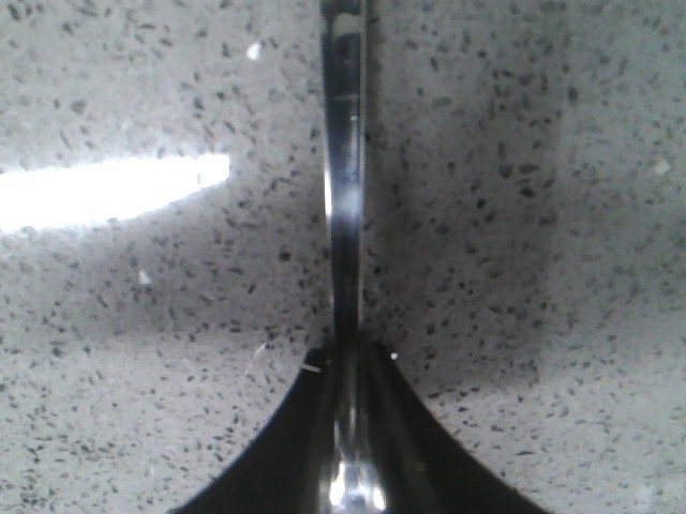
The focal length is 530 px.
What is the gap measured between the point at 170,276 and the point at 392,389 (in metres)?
0.05

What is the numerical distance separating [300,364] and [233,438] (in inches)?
1.05

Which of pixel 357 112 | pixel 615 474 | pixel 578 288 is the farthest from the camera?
pixel 615 474

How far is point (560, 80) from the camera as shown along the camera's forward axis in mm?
106

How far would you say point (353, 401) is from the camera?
12.5 cm

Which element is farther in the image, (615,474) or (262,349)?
(615,474)

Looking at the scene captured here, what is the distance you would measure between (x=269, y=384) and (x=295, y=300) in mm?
23

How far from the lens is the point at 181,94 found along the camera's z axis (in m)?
0.10

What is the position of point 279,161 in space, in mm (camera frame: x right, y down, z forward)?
(-12, -17, 107)

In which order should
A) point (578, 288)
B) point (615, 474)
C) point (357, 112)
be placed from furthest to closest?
1. point (615, 474)
2. point (578, 288)
3. point (357, 112)

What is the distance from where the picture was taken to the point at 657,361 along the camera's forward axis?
0.13 meters

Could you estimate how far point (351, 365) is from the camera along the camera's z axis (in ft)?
0.40

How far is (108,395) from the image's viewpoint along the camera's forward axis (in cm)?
12.4

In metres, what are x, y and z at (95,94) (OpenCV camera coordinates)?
(-0.045, -0.028, 0.099)

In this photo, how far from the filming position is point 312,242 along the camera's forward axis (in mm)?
114

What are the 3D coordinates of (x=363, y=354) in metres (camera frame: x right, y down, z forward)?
(0.006, 0.026, 0.123)

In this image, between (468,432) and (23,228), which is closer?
(23,228)

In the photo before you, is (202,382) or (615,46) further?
(202,382)

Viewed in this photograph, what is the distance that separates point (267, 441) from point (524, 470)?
9.5cm

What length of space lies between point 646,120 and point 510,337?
0.183 ft

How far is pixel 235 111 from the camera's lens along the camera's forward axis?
0.10 m

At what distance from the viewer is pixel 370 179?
0.360 ft

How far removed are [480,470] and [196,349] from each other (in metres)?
0.07
